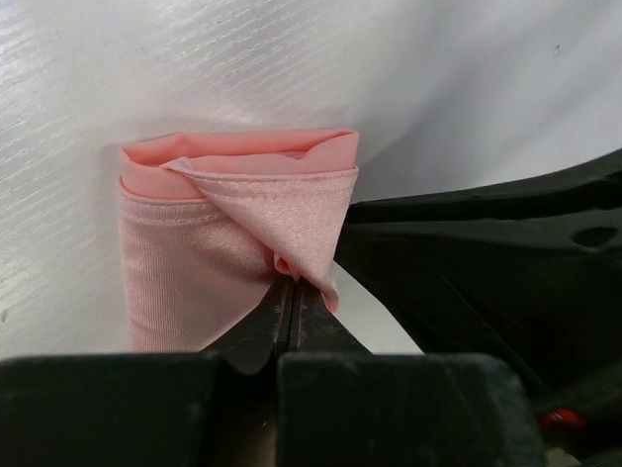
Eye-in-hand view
Out of the surface at (x=371, y=189) and the surface at (x=7, y=184), closest to the camera is the surface at (x=7, y=184).
A string stretched from the surface at (x=389, y=208) to the surface at (x=146, y=151) would measure eighty-two millimetres.
Checking the surface at (x=389, y=208) against the surface at (x=146, y=151), the farther from the camera turns out to be the surface at (x=389, y=208).
The camera sees the surface at (x=55, y=169) at a depth of one hundred eight millimetres.
The front-to-back separation from the surface at (x=44, y=171) back to the surface at (x=341, y=301) is eighty-three millimetres.
distance from the surface at (x=55, y=169) to the surface at (x=371, y=189) is roughly one hundred fourteen millimetres
